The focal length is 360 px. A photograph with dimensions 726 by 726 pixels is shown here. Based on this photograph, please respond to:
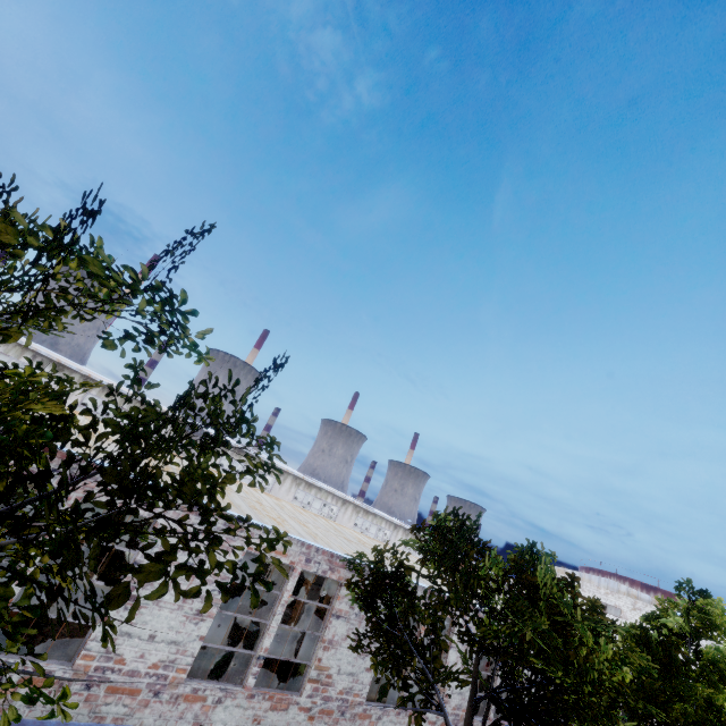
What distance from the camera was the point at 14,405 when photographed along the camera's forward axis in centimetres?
290

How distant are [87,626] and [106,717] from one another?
4.71m

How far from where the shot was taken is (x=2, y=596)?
2.96m

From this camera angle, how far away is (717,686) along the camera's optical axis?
1600cm

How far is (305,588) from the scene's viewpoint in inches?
575

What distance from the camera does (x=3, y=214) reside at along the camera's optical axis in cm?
532

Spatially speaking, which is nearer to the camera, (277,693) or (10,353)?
(277,693)

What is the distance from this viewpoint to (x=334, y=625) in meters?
11.6

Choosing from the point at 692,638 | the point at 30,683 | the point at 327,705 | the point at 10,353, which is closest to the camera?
the point at 30,683

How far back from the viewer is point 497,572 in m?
8.75

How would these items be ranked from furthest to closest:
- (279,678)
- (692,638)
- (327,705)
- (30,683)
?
(692,638)
(279,678)
(327,705)
(30,683)

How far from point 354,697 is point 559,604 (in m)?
8.24

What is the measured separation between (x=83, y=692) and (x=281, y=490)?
87.5 ft

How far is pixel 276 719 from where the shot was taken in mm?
10234

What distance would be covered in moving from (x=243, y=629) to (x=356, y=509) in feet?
90.1

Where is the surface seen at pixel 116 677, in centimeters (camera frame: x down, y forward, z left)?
(715, 825, 561)

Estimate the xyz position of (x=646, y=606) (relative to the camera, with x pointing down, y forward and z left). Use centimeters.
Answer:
(2855, 4259, -3321)

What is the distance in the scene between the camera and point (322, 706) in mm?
11086

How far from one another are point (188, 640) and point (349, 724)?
646 centimetres

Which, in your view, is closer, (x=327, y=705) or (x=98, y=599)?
(x=327, y=705)

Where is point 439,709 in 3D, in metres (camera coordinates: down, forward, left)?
(8.18, 8.57, -1.81)

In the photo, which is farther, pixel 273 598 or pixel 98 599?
pixel 273 598

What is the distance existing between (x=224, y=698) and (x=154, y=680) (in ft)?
6.50
